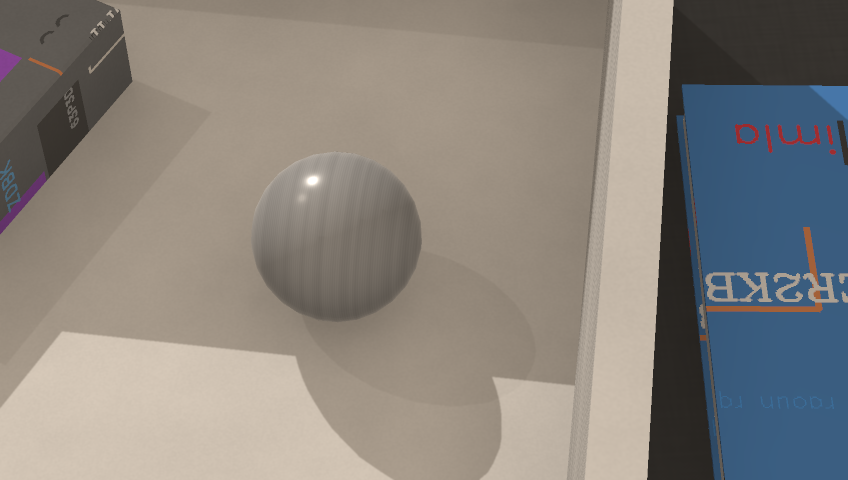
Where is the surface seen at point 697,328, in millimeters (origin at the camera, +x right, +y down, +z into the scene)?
(66, 21, 442)

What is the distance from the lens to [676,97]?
0.49 meters

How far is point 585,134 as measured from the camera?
0.47 m

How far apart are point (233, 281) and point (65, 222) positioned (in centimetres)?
4.7

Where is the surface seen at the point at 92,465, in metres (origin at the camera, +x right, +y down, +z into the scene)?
(-0.075, 0.051, 0.414)

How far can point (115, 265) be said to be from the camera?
44.8 cm

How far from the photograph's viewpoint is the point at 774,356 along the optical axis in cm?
42.1

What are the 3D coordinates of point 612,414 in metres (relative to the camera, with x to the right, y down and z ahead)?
(0.029, 0.027, 0.285)

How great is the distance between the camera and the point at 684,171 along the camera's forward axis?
47.0 centimetres

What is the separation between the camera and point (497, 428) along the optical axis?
420mm

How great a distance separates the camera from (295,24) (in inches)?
19.65

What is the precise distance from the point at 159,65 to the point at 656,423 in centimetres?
16.6

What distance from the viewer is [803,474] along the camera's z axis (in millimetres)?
402

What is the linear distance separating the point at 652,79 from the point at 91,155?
190 millimetres

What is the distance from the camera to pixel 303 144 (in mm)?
473

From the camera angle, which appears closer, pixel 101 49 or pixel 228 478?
pixel 228 478

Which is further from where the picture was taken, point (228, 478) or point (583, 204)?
point (583, 204)

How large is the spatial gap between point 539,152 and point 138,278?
10.7 cm

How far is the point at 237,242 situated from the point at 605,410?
0.608 ft

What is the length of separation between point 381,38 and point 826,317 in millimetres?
145
